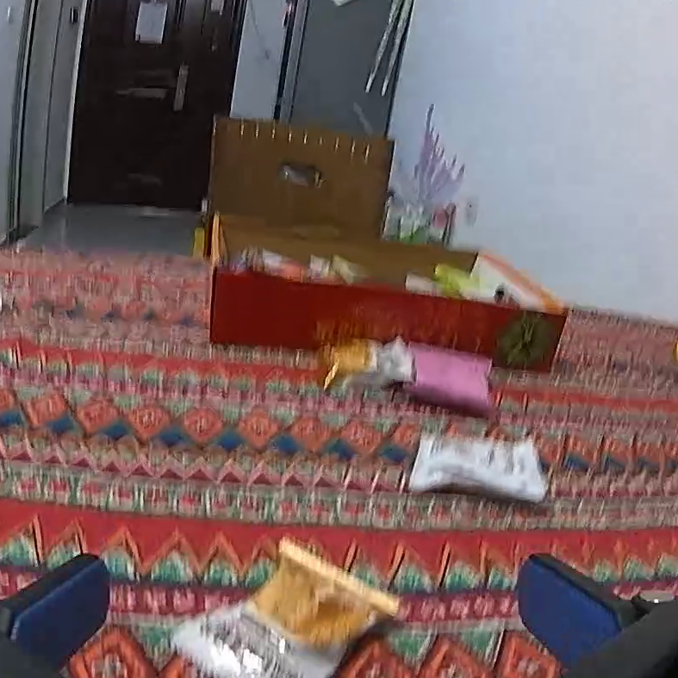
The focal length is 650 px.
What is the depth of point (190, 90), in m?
4.359
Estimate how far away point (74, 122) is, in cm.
428.8
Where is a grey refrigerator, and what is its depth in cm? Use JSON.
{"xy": [332, 43], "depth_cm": 282.5}
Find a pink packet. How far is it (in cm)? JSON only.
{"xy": [447, 377], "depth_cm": 50.6}
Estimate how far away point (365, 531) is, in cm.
34.3
